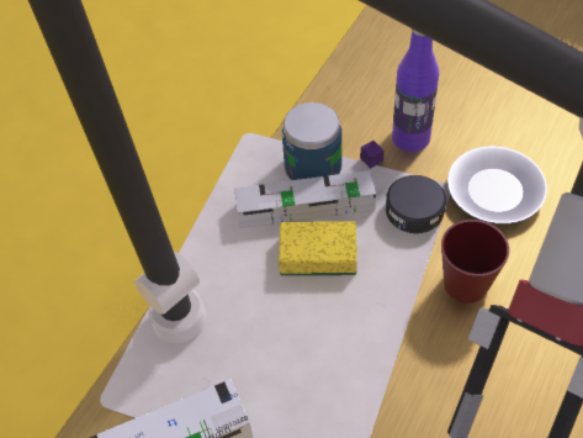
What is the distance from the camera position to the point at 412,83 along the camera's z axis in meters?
1.13

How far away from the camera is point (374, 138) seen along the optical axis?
1257mm

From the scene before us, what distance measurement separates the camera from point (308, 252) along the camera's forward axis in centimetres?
109.4

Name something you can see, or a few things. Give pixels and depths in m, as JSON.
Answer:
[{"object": "bottle", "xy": [415, 95], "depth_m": 1.143}, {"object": "jar", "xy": [312, 142], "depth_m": 1.124}, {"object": "can", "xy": [415, 204], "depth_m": 1.133}]

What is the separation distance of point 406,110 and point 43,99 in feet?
4.95

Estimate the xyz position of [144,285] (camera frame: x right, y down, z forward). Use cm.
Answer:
(-17.3, 7.9, 97.2)

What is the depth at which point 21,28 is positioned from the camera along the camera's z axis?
257.2 cm

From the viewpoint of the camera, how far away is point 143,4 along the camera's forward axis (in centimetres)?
262.0

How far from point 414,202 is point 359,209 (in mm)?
82

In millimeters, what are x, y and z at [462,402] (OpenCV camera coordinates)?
(137, 147, 641)

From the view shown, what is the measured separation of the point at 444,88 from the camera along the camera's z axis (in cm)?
131.5

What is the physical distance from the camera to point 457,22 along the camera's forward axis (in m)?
0.56

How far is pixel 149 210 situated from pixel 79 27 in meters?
0.24

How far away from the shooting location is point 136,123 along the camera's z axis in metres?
2.31

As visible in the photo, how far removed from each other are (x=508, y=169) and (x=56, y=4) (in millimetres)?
742
